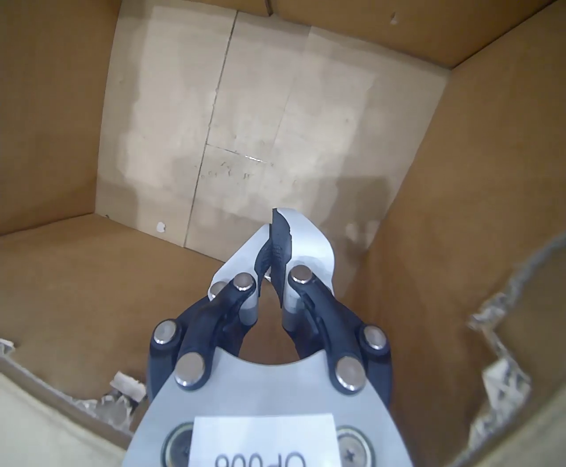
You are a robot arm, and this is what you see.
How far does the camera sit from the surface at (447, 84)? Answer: approximately 6.1 inches
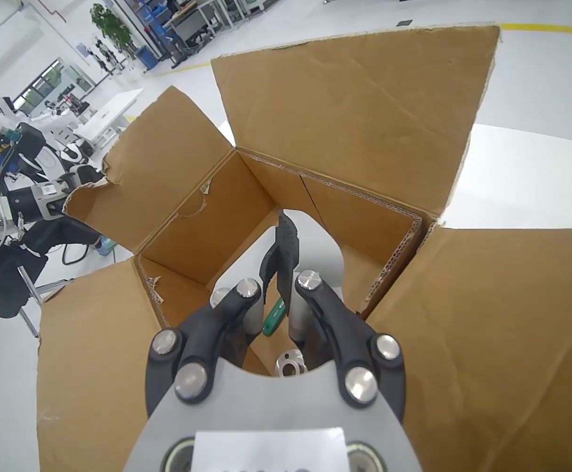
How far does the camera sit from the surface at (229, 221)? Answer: approximately 16.0 inches
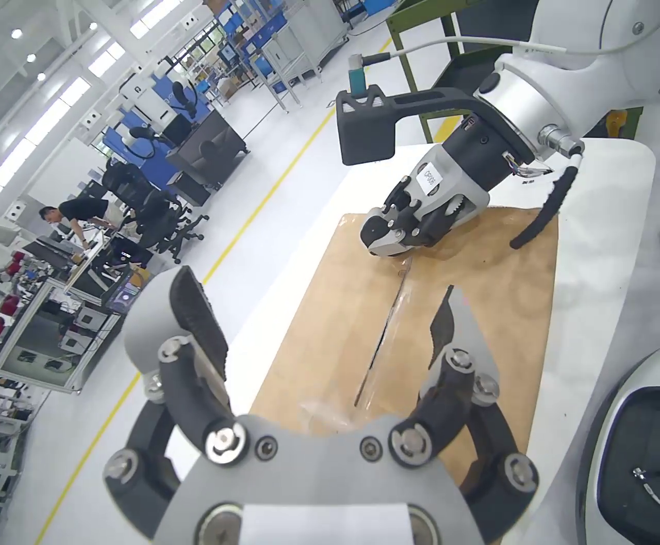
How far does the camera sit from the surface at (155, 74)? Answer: approximately 122.5 inches
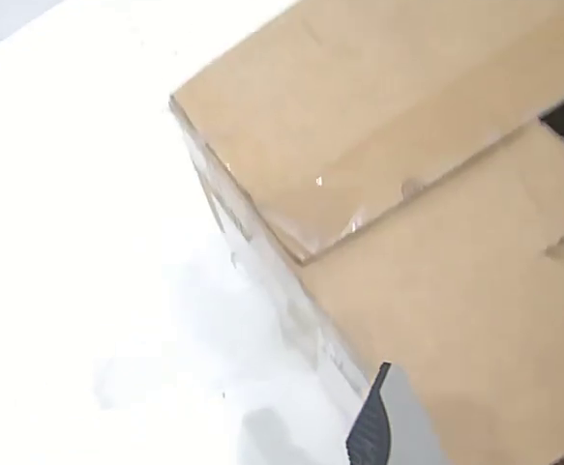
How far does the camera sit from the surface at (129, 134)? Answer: approximately 17.4 inches
